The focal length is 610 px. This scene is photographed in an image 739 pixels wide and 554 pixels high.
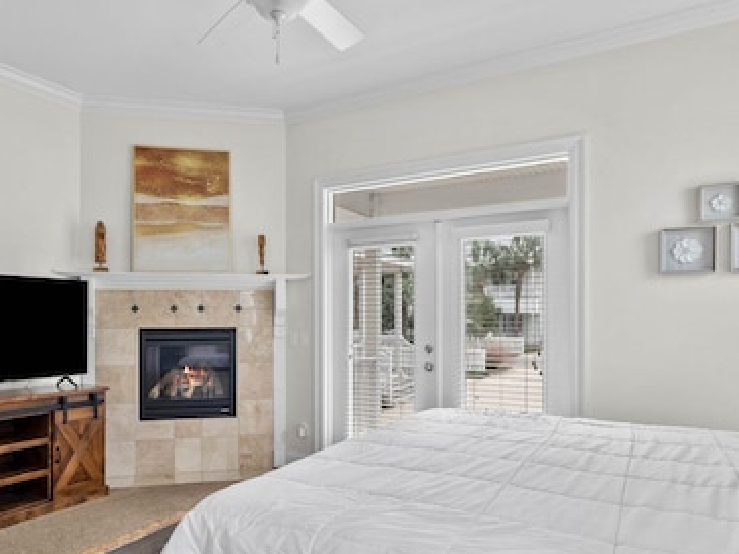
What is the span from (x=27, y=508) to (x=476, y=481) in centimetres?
307

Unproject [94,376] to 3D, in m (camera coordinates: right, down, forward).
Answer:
(-2.08, 0.75, 4.34)

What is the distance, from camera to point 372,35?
150 inches

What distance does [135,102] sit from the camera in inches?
183

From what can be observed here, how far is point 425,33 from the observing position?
3812mm

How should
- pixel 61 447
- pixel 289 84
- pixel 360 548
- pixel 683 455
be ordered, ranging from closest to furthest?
1. pixel 360 548
2. pixel 683 455
3. pixel 61 447
4. pixel 289 84

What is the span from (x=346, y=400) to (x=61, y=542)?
7.47ft

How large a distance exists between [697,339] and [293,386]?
9.11 ft

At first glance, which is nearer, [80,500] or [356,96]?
[80,500]

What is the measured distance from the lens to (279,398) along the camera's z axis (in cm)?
479

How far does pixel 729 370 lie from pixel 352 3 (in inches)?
112

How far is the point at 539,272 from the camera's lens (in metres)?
4.14

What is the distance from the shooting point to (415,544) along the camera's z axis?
127 centimetres

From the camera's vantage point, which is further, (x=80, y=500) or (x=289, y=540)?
(x=80, y=500)

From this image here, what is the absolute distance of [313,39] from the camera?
379cm

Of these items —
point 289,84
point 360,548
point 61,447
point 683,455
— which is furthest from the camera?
point 289,84

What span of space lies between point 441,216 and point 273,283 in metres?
1.39

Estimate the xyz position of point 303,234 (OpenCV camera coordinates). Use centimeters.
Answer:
(-55, -33, 489)

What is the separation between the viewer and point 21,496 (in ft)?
11.8

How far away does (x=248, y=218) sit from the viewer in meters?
4.89

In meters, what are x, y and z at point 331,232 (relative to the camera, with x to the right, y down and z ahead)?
(-0.32, -0.34, 4.86)

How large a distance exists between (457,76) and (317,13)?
171 cm
